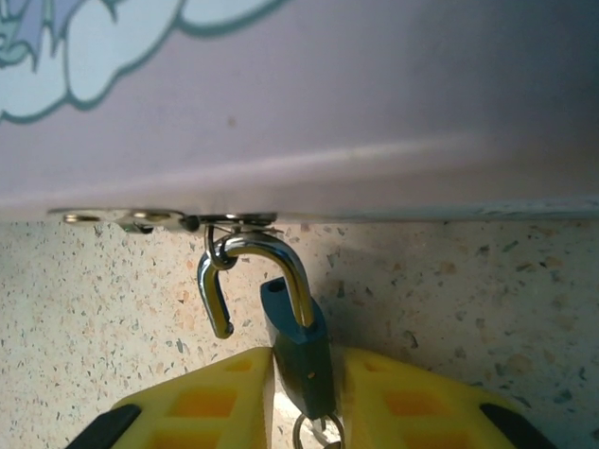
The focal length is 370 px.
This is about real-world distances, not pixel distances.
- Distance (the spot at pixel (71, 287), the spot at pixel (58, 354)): 35 mm
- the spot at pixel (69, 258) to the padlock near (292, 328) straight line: 151 mm
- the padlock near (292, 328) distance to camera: 79 mm
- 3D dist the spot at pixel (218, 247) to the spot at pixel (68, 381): 157 mm
